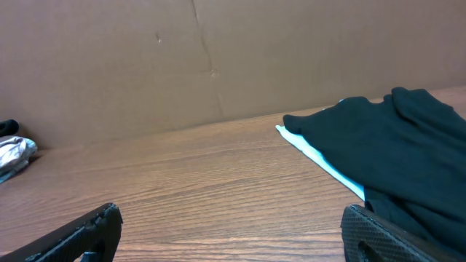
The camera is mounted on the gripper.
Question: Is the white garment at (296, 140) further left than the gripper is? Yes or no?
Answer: no

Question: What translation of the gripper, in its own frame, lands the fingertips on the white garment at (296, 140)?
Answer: right by 131 mm; down by 148 mm; forward by 357 mm

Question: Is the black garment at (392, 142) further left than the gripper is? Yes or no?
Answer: no

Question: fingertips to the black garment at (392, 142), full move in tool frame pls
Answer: right by 274 mm; down by 114 mm; forward by 286 mm

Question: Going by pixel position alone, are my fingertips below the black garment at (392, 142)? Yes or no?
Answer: yes

